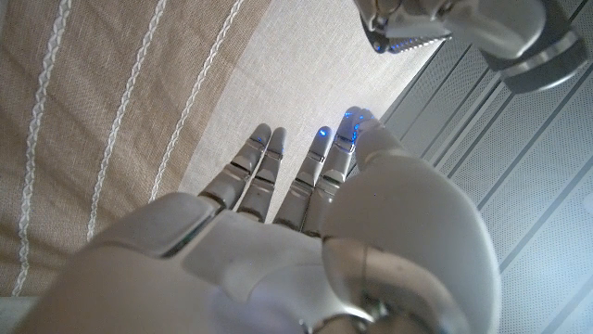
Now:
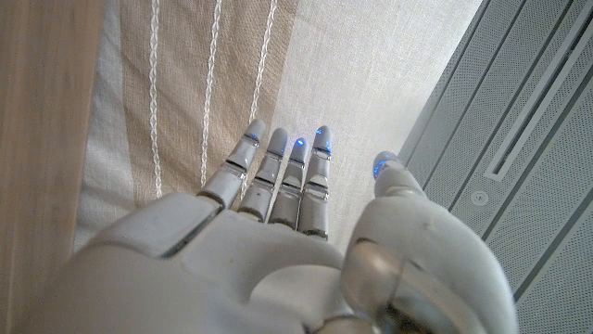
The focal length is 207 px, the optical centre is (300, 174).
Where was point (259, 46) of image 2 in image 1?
[191, 83]
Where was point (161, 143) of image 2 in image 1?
[42, 152]
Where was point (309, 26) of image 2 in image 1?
[248, 79]
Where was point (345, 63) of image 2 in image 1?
[277, 118]
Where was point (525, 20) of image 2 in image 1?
[429, 111]
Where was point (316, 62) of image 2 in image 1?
[249, 111]
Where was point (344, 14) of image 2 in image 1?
[282, 78]
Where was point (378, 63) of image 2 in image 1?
[307, 125]
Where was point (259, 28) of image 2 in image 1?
[195, 67]
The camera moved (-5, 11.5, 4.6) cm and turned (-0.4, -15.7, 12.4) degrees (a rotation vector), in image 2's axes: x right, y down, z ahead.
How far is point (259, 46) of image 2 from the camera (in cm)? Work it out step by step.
Same point in image 1: (191, 83)
Lens distortion: small, but non-square pixels can throw off triangulation
Depth by eye ≈ 45.9 cm
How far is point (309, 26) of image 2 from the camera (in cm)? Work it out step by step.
Same point in image 1: (248, 79)
Lens distortion: small, but non-square pixels can throw off triangulation
Depth by eye ≈ 47.5 cm
